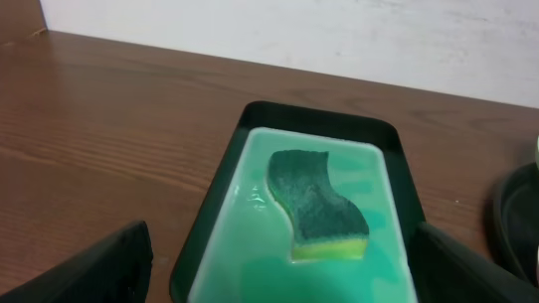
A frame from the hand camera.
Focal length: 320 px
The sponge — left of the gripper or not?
no
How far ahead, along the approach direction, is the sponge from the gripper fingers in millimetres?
about 151 millimetres
